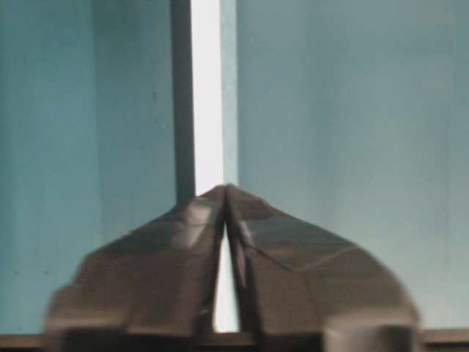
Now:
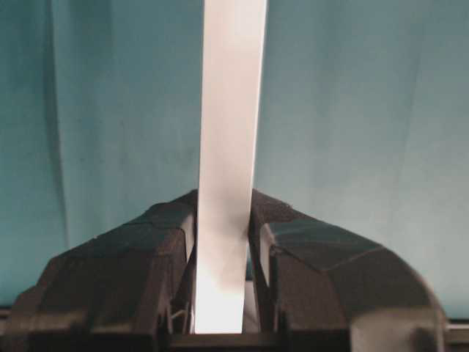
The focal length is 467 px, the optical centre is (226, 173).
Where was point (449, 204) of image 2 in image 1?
out of view
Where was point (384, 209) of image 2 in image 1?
out of view
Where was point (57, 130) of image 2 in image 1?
out of view
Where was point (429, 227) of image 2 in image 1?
out of view
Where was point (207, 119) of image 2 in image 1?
moved
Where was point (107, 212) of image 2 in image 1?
out of view
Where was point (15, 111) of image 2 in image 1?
out of view
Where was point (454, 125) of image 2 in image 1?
out of view
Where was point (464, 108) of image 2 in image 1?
out of view
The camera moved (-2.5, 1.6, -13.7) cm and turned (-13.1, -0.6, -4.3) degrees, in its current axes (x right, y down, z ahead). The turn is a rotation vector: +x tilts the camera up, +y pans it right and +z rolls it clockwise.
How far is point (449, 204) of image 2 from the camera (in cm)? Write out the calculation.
In image 1: out of view, so can't triangulate
Depth ≈ 39.1 cm
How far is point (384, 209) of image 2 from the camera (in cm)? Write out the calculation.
In image 1: out of view, so can't triangulate
Depth ≈ 39.4 cm
